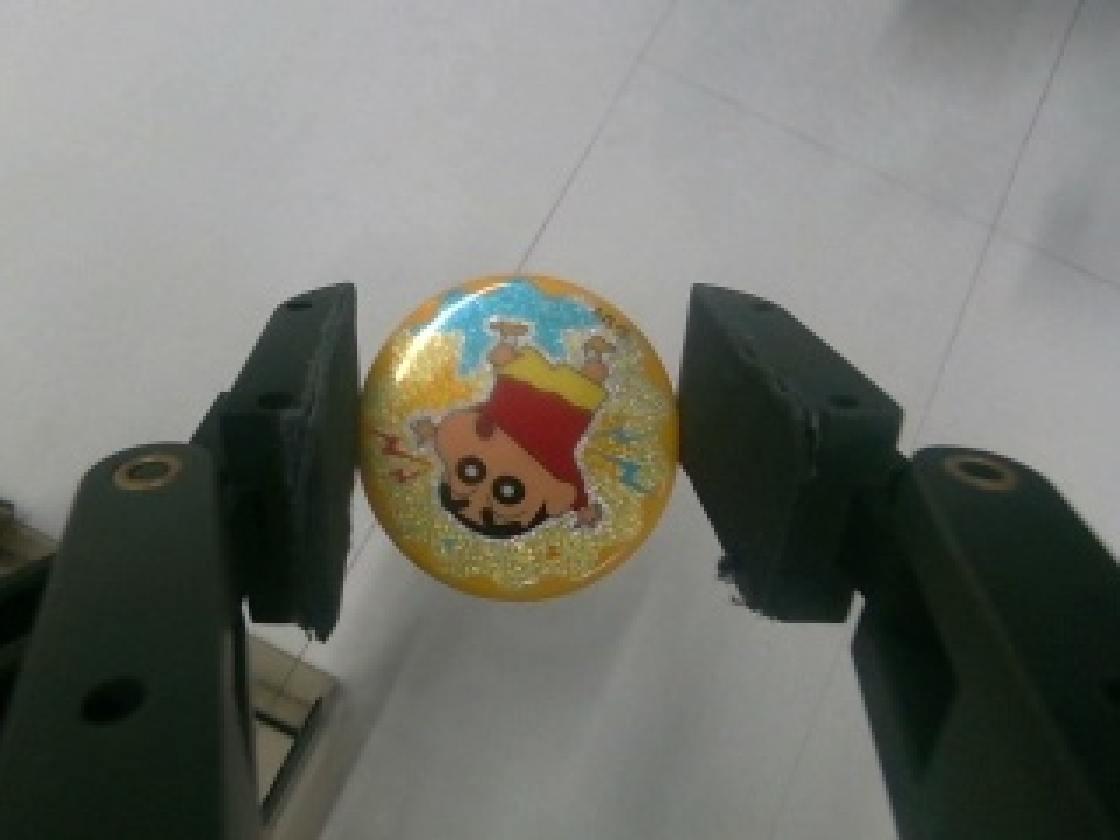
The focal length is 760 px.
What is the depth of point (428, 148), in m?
0.17
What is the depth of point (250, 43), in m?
0.18
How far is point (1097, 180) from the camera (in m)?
0.18
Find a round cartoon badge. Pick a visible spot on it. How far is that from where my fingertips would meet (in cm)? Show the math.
Where the fingertips would meet: pixel (505, 387), depth ~ 10.8 cm
Round cartoon badge: pixel (516, 404), depth ~ 9.2 cm
Forward = object depth - fingertip depth = 9.2 - 10.8 = -1.6 cm
Right of the fingertips ~ 0.1 cm
Down from the fingertips ~ 0.3 cm
Distance = sqrt(forward**2 + right**2 + down**2) = sqrt((-1.6)**2 + 0.1**2 + 0.3**2) = 1.6 cm
